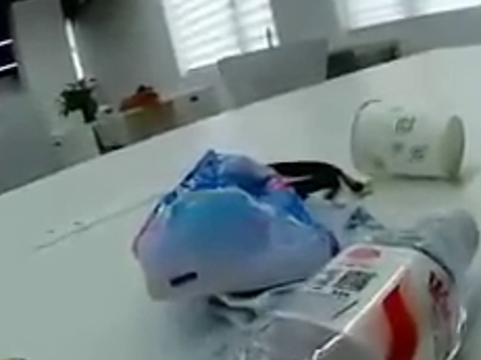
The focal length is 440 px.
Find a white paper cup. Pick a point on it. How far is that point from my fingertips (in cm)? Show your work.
Where the fingertips would meet: at (271, 332), depth: about 12.4 cm
White paper cup: at (402, 142), depth: about 35.5 cm
Forward = object depth - fingertip depth = 35.5 - 12.4 = 23.1 cm
Right of the fingertips: about 10.4 cm
Down from the fingertips: about -6.7 cm
Total distance = sqrt(forward^2 + right^2 + down^2) = sqrt(23.1^2 + 10.4^2 + (-6.7)^2) = 26.2 cm
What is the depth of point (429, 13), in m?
2.43
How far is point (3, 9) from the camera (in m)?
4.68
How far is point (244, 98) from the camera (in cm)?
194.8
